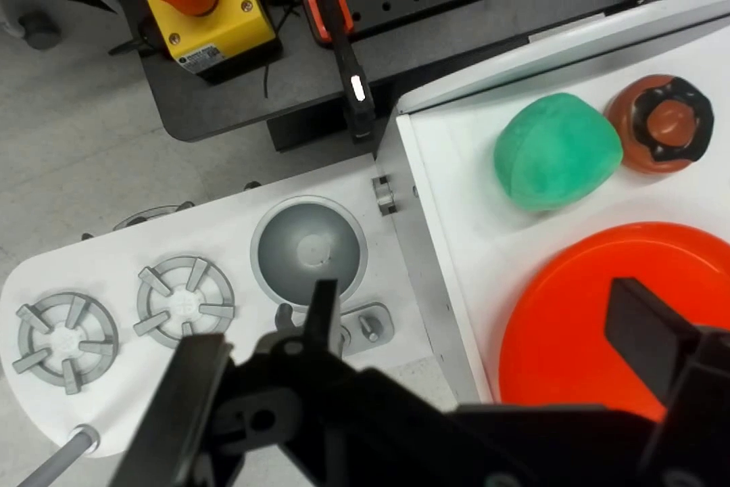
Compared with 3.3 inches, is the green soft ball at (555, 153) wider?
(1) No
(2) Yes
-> 1
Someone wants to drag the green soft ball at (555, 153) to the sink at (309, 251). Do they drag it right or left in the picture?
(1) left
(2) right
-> 1
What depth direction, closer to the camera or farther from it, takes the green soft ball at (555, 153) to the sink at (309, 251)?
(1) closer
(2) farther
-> 2
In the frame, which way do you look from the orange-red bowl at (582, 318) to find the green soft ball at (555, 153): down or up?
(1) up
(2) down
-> 1
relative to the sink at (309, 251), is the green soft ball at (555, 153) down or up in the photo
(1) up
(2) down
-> 1
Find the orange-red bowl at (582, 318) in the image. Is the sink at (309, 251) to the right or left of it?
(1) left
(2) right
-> 1
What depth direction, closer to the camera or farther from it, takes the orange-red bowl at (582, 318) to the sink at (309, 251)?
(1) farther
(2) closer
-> 1
